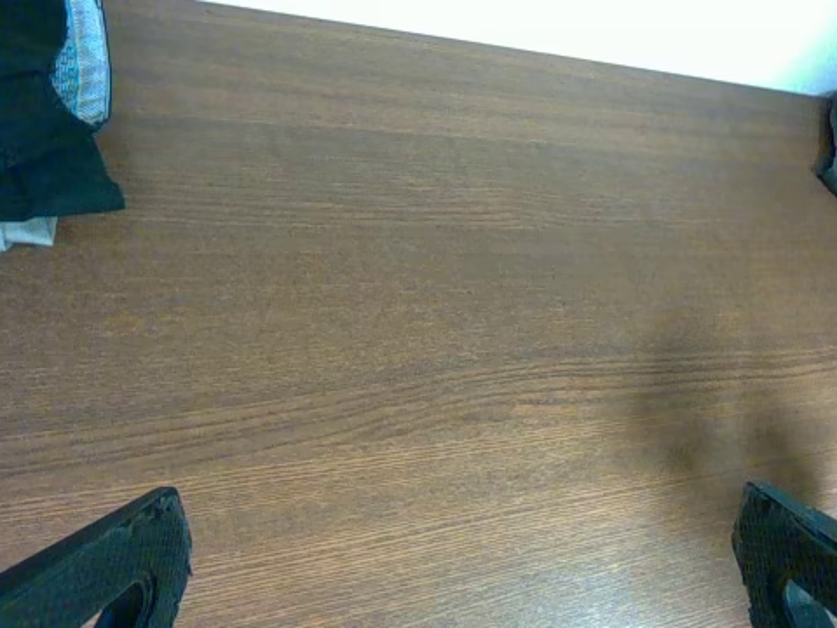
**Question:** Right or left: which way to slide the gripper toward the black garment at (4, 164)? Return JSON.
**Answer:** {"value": "left"}

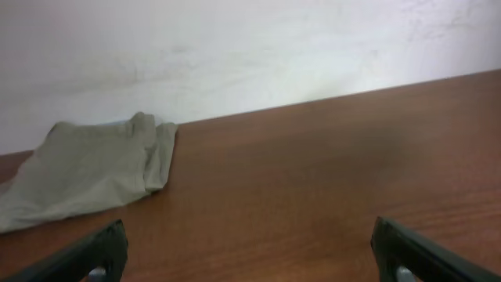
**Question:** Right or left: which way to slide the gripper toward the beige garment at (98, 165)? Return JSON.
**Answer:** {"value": "left"}

